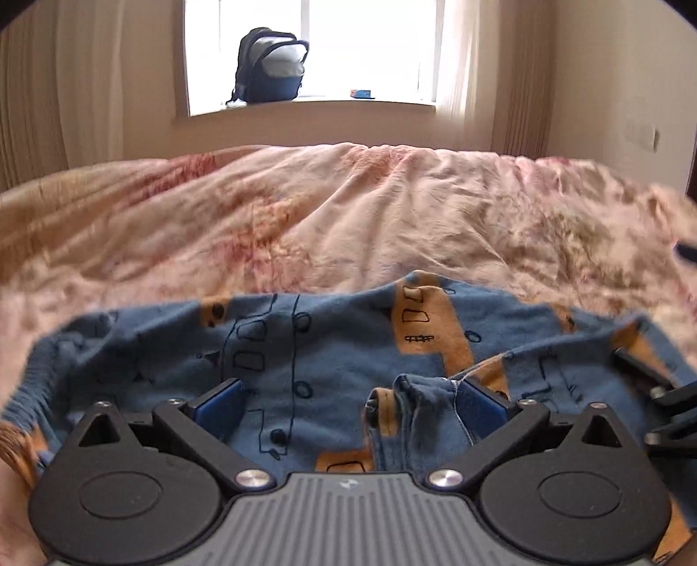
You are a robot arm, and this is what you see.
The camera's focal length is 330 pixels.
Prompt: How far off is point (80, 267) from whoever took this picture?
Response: Roughly 23.9cm

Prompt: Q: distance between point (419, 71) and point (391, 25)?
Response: Roughly 38.5cm

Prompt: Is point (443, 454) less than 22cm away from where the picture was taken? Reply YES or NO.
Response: YES

